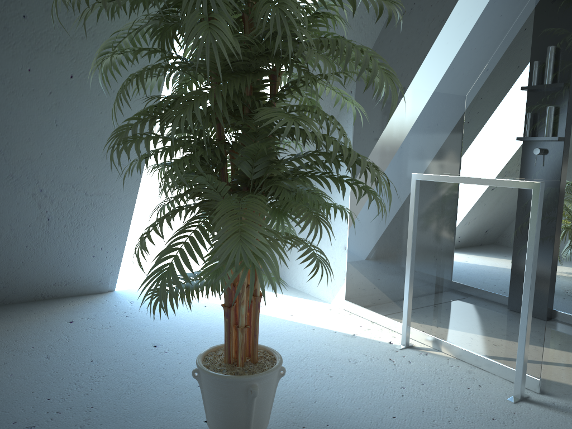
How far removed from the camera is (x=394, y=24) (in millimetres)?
2583

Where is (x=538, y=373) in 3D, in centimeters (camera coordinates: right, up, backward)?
(103, -65, -201)

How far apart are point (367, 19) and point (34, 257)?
7.29ft

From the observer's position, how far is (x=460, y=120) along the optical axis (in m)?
2.27

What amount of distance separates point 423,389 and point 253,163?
4.00ft

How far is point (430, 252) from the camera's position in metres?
2.45

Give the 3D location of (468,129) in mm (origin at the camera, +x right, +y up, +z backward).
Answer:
(826, 384, -2236)

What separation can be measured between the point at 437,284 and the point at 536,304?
497 millimetres

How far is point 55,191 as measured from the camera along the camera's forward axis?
250 cm

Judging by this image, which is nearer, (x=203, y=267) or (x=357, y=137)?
(x=203, y=267)

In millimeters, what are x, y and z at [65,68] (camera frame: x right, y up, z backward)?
(-930, 612, -2084)

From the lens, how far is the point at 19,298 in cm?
292

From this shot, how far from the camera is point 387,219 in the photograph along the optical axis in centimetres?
269

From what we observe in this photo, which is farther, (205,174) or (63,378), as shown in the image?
(63,378)

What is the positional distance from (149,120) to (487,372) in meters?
1.80

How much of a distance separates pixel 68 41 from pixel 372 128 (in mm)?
1567

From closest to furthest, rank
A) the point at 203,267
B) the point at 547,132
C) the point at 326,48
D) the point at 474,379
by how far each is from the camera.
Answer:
the point at 326,48 → the point at 203,267 → the point at 547,132 → the point at 474,379

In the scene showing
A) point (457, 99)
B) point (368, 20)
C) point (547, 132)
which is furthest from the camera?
point (368, 20)

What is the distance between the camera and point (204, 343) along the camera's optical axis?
2.42 m

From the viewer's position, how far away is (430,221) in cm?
244

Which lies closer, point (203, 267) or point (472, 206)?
point (203, 267)

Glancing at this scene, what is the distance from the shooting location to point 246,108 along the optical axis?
59.4 inches

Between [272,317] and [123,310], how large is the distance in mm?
866
